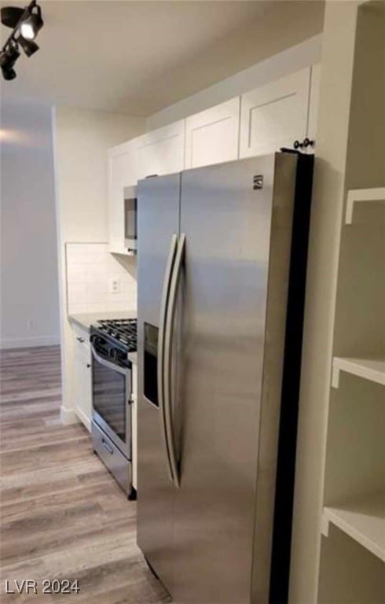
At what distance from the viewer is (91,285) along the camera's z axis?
380 centimetres

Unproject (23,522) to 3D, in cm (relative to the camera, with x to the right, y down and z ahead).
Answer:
(-97, 126, 259)

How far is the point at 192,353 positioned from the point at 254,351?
0.36m

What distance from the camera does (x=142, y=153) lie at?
305 centimetres

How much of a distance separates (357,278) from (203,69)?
192 cm

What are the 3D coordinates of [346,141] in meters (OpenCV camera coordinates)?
(0.40, -0.41, 1.17)

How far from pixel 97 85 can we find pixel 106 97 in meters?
0.29

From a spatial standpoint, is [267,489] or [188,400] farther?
[188,400]

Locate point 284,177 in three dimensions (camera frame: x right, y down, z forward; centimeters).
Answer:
(25, -34, 123)

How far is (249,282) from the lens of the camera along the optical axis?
1340 millimetres

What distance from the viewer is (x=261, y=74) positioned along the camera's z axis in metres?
2.51

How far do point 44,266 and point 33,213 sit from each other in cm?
75

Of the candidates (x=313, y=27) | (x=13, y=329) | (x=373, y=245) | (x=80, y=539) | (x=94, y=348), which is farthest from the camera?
(x=13, y=329)

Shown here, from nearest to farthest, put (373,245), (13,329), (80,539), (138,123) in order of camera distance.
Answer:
(373,245) → (80,539) → (138,123) → (13,329)

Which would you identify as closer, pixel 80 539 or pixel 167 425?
pixel 167 425

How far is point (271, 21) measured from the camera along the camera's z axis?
2.00 metres

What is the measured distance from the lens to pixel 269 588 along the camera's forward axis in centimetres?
144

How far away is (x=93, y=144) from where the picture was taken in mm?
3652

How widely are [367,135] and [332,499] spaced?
995mm

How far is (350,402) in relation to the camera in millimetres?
1266

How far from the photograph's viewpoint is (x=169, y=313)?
168cm

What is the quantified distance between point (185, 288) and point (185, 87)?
1.85m

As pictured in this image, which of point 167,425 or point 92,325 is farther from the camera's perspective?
point 92,325
